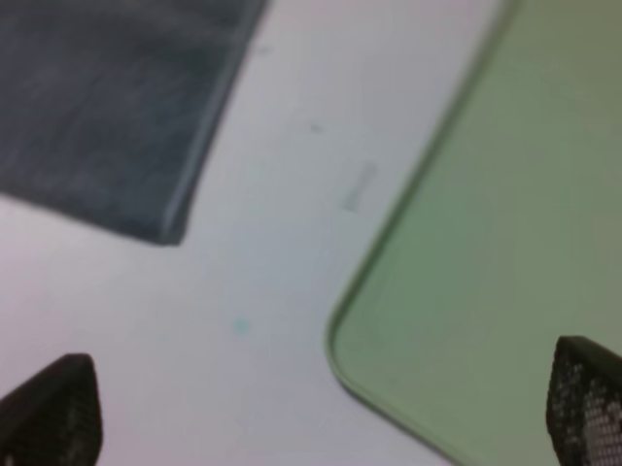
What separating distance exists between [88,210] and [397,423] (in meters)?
0.231

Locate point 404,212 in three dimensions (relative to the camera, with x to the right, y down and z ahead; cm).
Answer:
(6.1, -1.4, 39.3)

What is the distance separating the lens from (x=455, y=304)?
0.382 metres

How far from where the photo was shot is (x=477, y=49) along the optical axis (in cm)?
42.8

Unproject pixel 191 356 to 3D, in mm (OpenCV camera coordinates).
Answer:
(-73, 74, 358)

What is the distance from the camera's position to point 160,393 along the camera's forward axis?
13.83 inches

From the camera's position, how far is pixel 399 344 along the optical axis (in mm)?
372

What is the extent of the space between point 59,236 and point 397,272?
21.2 cm

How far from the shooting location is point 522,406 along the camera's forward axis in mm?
370

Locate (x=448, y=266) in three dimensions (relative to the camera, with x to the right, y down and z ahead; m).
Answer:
(0.088, 0.021, 0.387)

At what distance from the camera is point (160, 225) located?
0.374 metres

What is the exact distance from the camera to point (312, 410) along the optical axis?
358 millimetres

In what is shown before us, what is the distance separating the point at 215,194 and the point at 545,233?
0.724 feet

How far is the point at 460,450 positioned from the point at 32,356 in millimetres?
259

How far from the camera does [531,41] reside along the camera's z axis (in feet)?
1.423

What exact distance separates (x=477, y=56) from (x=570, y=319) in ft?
0.633

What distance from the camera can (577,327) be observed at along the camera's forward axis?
1.265 feet

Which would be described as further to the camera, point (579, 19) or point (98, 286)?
point (579, 19)

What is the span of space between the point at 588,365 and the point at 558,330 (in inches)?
12.23
